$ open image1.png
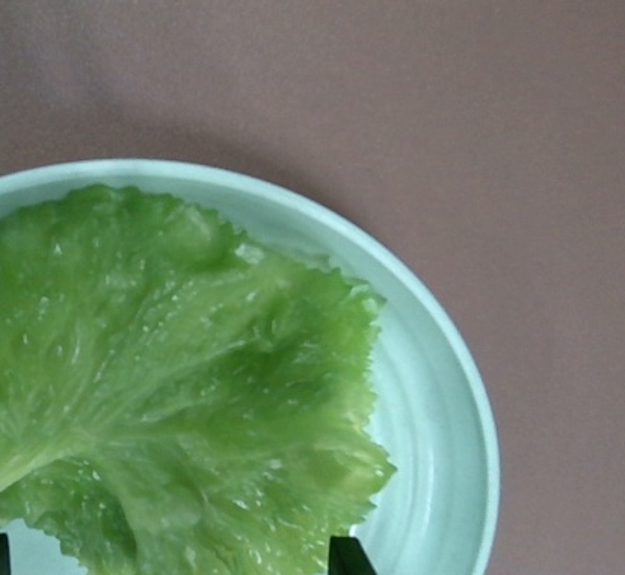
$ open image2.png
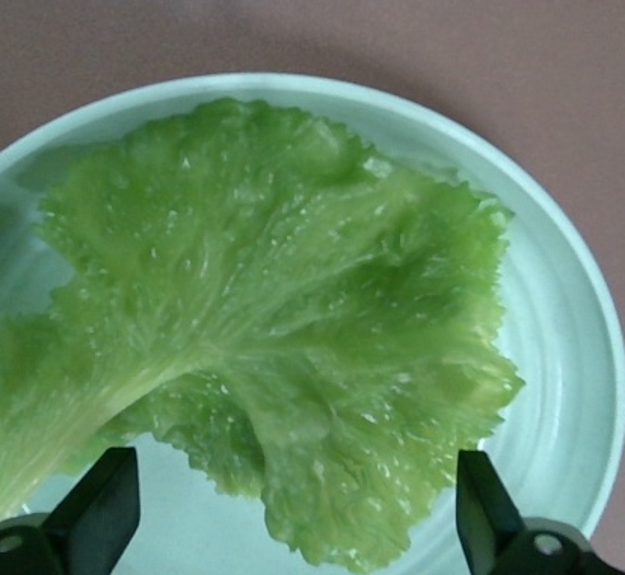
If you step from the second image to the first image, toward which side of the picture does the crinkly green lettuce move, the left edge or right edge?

left edge

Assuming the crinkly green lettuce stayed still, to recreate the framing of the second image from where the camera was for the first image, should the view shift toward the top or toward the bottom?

toward the bottom

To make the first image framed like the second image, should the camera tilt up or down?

down

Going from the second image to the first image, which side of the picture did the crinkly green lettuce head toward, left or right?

left

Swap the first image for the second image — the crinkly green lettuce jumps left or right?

right

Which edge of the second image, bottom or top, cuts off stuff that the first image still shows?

top

